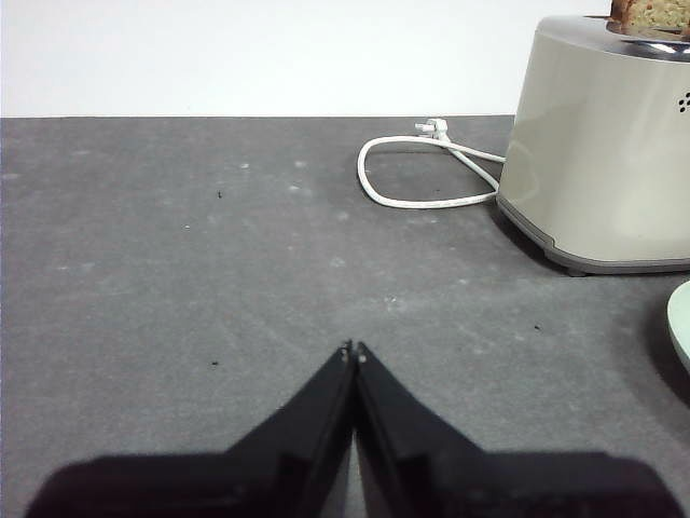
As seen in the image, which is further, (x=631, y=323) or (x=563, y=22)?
(x=563, y=22)

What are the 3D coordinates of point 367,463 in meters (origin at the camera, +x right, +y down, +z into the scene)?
(0.003, 0.042, 0.101)

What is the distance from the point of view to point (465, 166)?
0.612m

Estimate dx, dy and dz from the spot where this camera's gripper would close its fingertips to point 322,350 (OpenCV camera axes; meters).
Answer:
(-0.019, 0.032, 0.183)

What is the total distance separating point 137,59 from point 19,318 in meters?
0.477

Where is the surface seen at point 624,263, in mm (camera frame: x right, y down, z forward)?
(215, 4, 389)

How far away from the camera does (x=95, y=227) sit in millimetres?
432

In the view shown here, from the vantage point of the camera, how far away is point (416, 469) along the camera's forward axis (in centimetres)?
6.2

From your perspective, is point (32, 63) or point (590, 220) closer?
point (590, 220)

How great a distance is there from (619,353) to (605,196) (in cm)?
11.3

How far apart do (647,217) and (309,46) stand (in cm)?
53.1

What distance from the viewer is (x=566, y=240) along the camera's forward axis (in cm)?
38.9

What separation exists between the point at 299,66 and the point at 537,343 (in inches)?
22.19

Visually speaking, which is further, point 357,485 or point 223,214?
point 223,214

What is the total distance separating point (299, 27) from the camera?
27.57 inches

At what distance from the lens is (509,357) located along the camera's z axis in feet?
1.046

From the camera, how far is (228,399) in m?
0.277

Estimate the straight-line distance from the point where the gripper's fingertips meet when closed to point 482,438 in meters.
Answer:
0.164

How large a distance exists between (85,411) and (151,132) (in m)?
0.482

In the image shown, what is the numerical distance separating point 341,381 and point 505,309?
0.927 ft

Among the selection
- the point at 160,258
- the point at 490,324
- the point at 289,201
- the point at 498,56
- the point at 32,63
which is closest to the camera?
the point at 490,324

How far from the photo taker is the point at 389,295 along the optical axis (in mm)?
371

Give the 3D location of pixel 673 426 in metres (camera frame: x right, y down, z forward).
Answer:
(0.180, 0.094, 0.276)

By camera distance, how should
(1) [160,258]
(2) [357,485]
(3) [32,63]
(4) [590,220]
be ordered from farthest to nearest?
(3) [32,63] > (1) [160,258] > (4) [590,220] > (2) [357,485]

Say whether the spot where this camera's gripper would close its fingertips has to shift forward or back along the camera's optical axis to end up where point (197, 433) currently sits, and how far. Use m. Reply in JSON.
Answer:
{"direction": "forward", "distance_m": 0.124}

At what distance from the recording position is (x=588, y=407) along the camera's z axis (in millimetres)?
286

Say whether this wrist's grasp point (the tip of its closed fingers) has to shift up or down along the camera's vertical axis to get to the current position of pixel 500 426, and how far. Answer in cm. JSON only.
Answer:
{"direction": "down", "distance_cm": 6.6}
